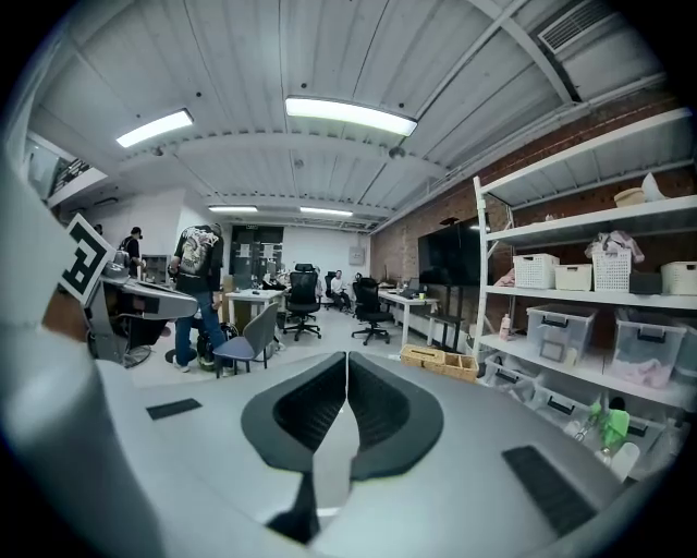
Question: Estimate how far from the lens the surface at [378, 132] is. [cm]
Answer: 172 cm

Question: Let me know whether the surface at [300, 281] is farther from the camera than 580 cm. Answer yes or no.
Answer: No

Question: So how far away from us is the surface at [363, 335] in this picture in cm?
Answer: 300 cm

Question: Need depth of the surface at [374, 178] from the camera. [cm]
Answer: 281 cm

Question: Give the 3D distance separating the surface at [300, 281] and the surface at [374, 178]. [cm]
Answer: 242 cm

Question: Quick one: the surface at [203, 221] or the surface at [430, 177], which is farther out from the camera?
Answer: The surface at [203, 221]

